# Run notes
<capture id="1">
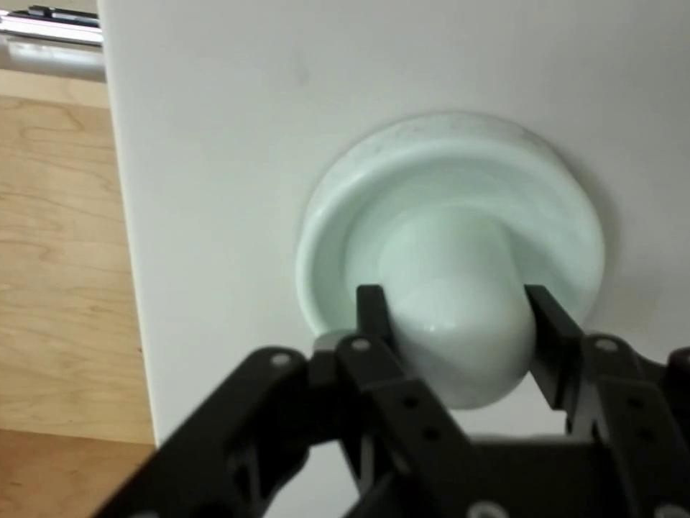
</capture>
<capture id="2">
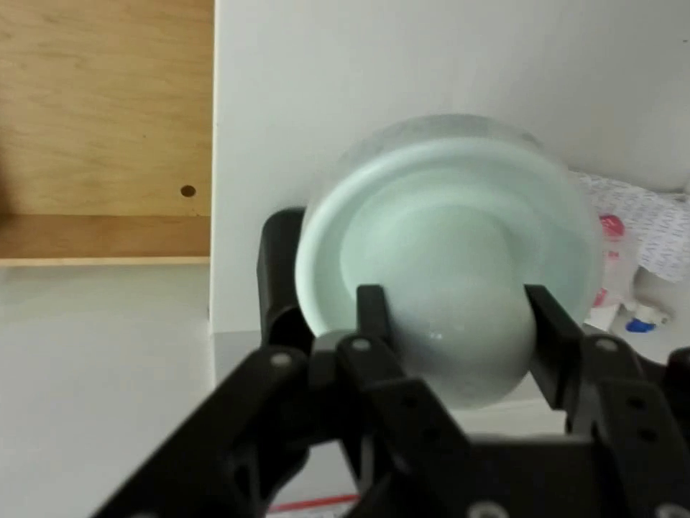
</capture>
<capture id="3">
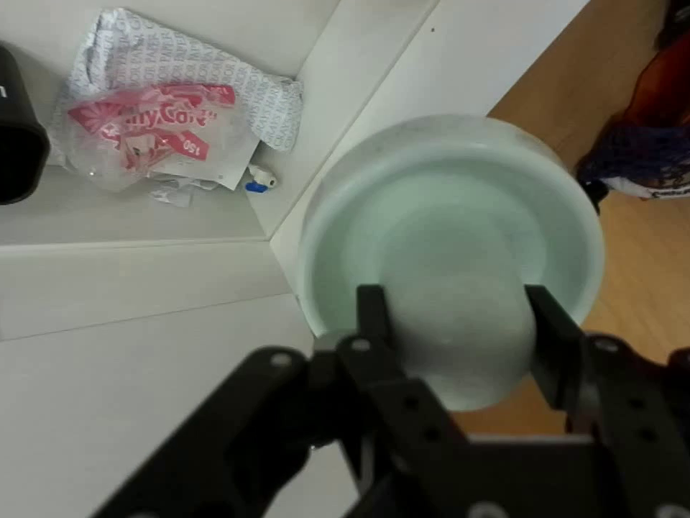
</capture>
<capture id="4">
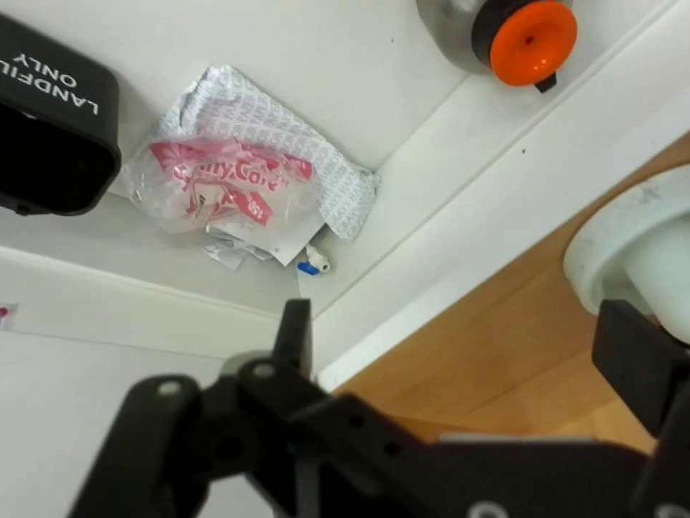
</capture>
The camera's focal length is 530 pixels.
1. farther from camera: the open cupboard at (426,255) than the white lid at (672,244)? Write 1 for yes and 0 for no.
1
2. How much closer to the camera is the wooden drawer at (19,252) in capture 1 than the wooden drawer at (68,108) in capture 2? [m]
0.235
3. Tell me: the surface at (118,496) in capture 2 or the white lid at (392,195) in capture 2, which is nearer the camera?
surface at (118,496) in capture 2
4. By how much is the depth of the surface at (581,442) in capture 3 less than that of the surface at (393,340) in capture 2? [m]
0.049
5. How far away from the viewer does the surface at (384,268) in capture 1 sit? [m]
0.164
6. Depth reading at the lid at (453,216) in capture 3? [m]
0.166
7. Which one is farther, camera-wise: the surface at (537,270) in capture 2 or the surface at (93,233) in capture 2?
surface at (93,233) in capture 2
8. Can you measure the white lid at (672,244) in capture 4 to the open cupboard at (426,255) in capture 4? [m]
0.510
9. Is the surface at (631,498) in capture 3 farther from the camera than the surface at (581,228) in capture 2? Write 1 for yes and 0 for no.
0
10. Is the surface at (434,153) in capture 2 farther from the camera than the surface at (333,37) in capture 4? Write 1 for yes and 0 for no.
0
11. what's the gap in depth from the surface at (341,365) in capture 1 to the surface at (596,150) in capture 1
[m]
0.044
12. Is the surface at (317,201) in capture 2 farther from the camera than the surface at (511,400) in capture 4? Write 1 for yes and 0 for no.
0
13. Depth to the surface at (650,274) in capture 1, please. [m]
0.187
